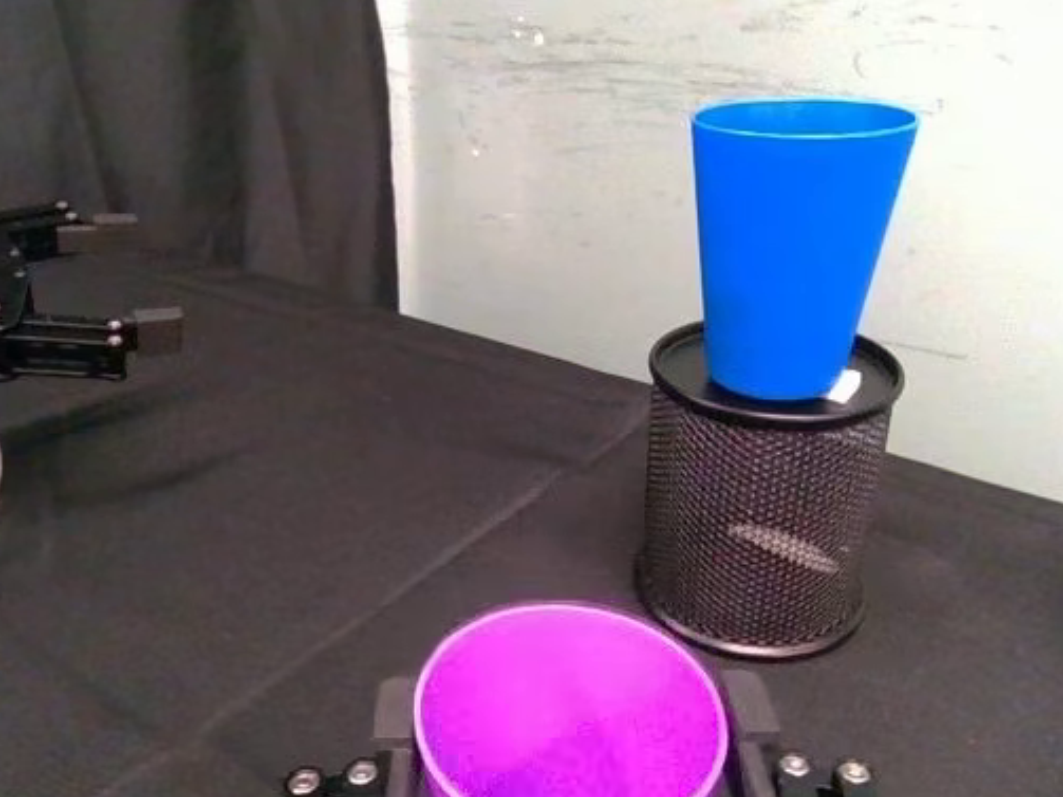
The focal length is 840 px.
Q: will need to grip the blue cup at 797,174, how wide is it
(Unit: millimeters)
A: Just about 51 millimeters.
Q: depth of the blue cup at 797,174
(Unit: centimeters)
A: Depth: 22 centimeters.
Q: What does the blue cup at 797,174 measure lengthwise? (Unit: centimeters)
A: 10 centimeters, roughly.
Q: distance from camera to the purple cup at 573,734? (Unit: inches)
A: 7 inches.
